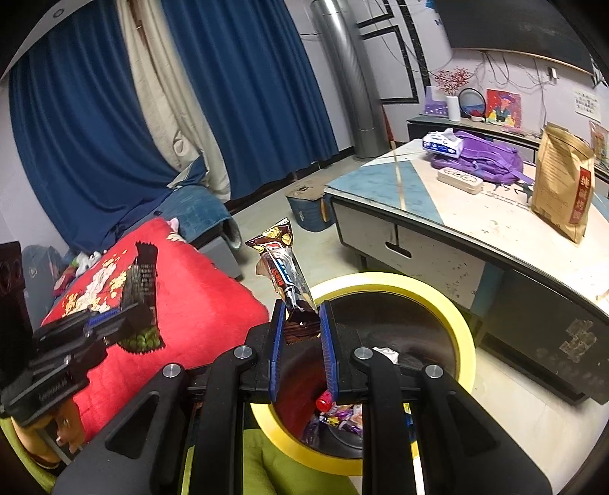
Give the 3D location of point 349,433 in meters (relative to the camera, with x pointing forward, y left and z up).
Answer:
(0.321, -0.085, -0.333)

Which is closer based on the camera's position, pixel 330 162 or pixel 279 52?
pixel 279 52

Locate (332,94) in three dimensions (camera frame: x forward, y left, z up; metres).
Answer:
(1.997, -0.299, 1.593)

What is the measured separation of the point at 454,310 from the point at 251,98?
203.8 cm

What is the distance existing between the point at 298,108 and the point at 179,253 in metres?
1.984

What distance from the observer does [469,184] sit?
54.0cm

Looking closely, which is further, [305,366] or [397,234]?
[397,234]

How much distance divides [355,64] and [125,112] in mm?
1986

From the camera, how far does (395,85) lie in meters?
1.701

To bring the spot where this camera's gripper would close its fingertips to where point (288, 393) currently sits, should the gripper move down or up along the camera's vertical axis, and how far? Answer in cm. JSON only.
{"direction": "down", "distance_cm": 18.1}

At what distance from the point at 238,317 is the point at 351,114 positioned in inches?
89.40

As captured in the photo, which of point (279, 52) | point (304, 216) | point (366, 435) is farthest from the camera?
point (279, 52)

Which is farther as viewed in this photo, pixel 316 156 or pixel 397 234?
pixel 316 156

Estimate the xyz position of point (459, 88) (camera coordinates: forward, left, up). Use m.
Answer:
(1.141, -1.190, 1.230)

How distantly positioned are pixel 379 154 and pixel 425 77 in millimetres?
953

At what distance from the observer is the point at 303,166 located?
2176mm

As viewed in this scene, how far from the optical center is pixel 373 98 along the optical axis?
71.23 inches

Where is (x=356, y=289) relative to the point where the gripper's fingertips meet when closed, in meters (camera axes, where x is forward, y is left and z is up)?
(0.207, -0.077, -0.022)

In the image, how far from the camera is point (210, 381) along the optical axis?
0.061 metres

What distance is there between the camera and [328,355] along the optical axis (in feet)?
0.263

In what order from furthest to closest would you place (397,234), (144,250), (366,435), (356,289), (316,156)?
(316,156), (397,234), (356,289), (144,250), (366,435)

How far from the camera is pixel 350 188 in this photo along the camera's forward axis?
30.85 inches

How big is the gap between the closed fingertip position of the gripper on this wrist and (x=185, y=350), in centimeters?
20.0

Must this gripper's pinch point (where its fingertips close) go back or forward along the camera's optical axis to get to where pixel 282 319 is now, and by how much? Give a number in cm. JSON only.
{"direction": "back", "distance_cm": 2.9}

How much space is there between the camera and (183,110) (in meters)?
1.353

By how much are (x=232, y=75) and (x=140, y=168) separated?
1061mm

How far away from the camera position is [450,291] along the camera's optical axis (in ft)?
1.920
